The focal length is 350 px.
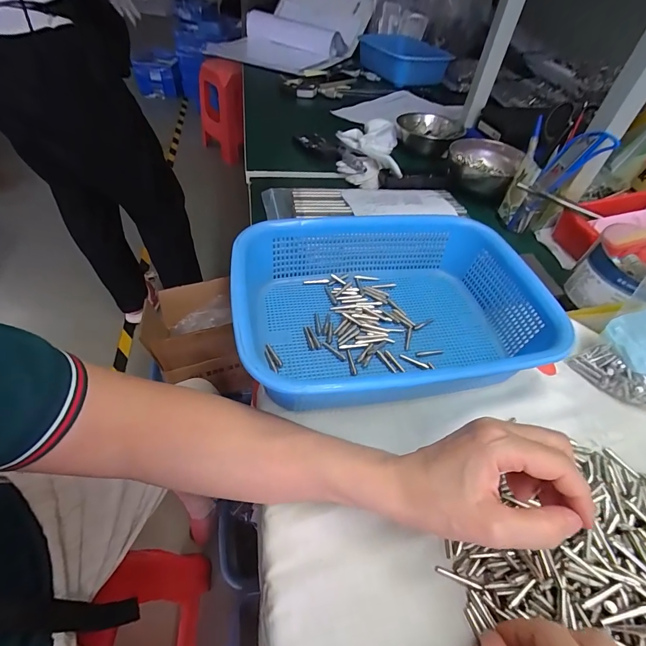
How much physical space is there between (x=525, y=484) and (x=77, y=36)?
1.015 meters

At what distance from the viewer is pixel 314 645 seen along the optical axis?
0.692 feet

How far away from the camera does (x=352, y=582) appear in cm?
23.2

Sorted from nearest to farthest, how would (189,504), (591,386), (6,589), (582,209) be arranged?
1. (6,589)
2. (591,386)
3. (582,209)
4. (189,504)

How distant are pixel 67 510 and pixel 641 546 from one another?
550 mm

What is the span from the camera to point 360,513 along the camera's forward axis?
0.257 m

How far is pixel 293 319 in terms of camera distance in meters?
0.375

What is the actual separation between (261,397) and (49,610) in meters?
0.272

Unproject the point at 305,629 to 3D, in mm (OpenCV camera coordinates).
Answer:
(-10, 187, 215)

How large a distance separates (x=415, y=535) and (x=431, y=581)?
0.091 ft

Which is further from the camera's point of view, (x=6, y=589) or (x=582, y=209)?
(x=582, y=209)

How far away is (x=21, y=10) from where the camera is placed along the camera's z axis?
0.591 meters

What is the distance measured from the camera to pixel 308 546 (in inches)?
9.49

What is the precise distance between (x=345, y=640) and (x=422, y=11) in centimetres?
161.8

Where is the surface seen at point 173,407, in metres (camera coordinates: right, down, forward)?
(-0.108, 0.061, 0.256)

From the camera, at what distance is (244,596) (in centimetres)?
70.0

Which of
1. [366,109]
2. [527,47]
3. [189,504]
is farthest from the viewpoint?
[527,47]

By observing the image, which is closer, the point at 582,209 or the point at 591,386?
the point at 591,386

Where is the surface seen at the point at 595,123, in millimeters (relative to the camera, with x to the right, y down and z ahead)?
(335, -245, 434)

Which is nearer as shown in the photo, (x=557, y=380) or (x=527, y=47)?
(x=557, y=380)

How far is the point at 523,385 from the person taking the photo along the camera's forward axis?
34.3cm

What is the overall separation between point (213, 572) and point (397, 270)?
0.847 meters

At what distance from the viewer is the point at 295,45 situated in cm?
114.6
